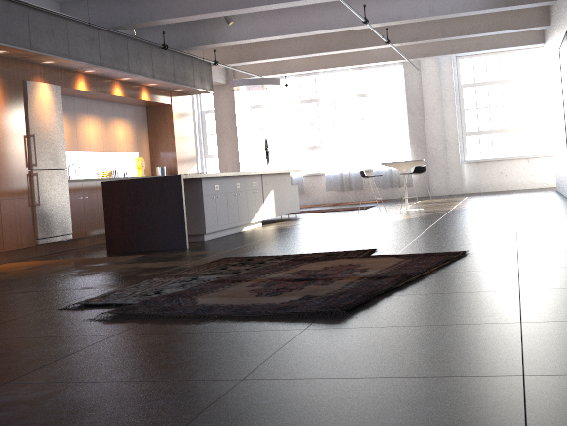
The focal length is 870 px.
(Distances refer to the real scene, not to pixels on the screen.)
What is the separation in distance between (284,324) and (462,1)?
462 inches

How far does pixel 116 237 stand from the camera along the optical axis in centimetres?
1152

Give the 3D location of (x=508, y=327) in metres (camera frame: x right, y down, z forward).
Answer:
(1.09, 0.55, 4.26)

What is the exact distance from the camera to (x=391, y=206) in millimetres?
19476

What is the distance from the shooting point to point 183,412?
313 cm

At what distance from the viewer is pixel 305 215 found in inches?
710

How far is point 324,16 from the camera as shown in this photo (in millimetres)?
15935

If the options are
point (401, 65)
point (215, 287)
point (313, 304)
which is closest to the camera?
point (313, 304)

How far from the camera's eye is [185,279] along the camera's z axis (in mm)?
7285

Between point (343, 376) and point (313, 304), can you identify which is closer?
point (343, 376)

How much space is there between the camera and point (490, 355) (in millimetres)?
3668

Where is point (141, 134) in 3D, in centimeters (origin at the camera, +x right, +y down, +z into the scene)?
(-277, -154, 1692)

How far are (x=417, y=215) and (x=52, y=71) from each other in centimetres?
636

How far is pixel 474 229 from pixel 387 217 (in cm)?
419

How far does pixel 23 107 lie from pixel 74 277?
415cm

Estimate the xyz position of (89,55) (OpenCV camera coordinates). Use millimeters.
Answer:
(-2866, -2325, 12726)

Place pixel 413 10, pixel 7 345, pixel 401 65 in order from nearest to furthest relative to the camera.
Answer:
1. pixel 7 345
2. pixel 413 10
3. pixel 401 65

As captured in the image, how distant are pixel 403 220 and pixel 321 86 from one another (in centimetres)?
1179

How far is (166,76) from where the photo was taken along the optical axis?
1559cm

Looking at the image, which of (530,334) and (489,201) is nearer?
(530,334)

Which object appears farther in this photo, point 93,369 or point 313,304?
point 313,304

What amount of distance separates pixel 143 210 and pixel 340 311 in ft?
22.4

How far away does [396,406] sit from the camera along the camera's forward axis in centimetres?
299
